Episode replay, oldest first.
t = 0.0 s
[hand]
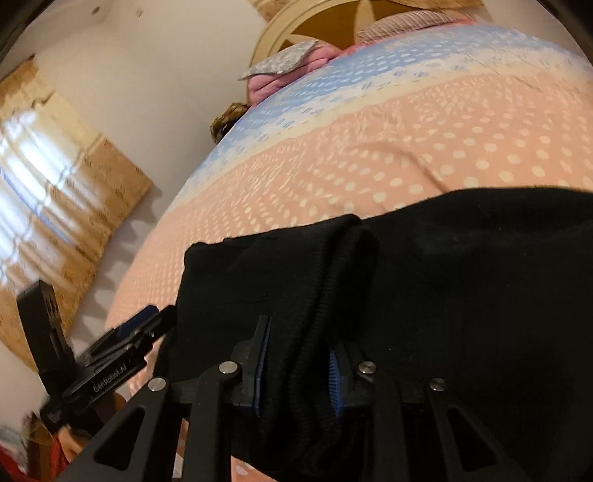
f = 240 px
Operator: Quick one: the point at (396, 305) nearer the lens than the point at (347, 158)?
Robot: Yes.
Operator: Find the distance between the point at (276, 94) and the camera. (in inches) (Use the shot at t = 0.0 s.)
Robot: 41.5
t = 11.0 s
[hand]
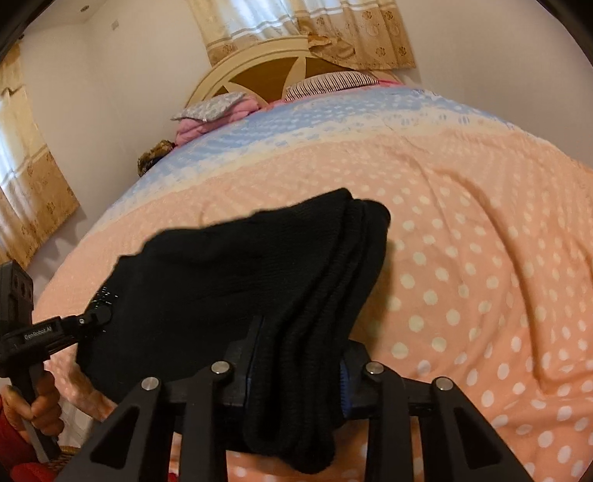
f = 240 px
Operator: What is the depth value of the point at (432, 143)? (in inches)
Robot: 10.8
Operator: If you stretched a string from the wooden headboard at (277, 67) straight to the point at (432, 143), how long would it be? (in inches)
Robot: 62.5
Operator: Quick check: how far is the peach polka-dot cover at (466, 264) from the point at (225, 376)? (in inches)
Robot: 5.9
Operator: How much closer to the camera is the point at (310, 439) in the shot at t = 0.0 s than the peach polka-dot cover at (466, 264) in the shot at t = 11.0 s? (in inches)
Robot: 2.1
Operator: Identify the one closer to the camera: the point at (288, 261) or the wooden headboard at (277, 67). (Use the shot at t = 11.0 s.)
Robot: point at (288, 261)
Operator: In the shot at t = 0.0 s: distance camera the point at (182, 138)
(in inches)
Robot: 64.2
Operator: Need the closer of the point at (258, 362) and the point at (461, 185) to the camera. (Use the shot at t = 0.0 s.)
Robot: point at (258, 362)
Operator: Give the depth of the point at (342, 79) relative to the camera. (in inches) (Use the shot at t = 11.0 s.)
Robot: 47.6
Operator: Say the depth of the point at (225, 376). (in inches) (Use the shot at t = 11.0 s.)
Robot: 2.6
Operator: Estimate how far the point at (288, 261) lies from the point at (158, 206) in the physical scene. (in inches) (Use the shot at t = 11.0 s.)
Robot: 16.4
